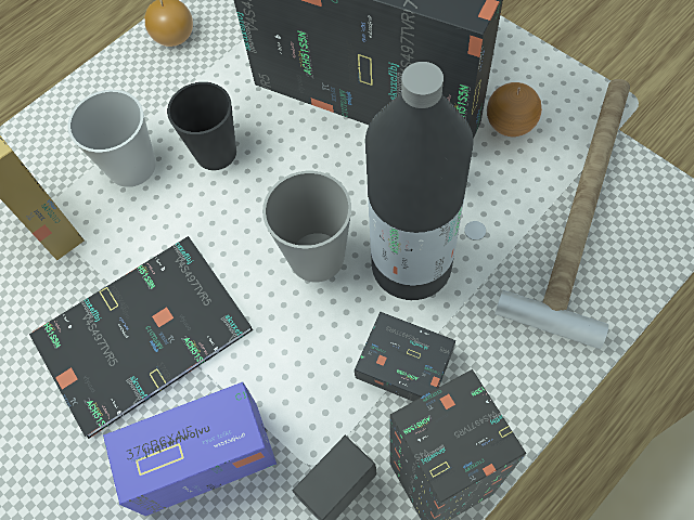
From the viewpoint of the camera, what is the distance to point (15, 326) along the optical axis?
0.816 m

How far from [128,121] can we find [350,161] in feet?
0.856

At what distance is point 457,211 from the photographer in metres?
0.666

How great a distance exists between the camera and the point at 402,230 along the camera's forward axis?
0.665 meters

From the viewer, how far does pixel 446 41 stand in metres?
0.721

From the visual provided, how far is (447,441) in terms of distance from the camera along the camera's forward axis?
54.6 centimetres

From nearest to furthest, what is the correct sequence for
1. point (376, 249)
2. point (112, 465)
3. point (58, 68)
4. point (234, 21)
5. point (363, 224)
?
point (112, 465)
point (376, 249)
point (363, 224)
point (234, 21)
point (58, 68)

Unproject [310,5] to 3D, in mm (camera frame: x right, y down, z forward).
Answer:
(-37, -258, 764)

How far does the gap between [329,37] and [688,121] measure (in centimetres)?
126.3

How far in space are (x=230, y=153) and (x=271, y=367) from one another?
0.851 feet

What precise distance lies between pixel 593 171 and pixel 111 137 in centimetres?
55.3

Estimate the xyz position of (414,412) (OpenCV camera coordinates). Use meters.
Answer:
(0.050, 0.112, 0.556)

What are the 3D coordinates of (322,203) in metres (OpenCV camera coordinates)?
(-0.026, -0.060, 0.791)

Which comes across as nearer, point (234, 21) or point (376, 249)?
point (376, 249)

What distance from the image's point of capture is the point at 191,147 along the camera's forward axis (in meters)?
0.842

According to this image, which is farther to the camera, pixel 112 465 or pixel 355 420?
pixel 355 420

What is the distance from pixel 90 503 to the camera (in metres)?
0.731

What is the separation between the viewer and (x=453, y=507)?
2.008ft

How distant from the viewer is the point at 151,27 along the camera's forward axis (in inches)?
36.92

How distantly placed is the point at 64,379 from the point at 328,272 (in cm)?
29.3

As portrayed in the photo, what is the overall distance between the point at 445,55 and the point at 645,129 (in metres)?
1.182

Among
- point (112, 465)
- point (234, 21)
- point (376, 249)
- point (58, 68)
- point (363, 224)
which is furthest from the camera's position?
point (58, 68)

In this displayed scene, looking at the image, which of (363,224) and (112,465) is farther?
(363,224)
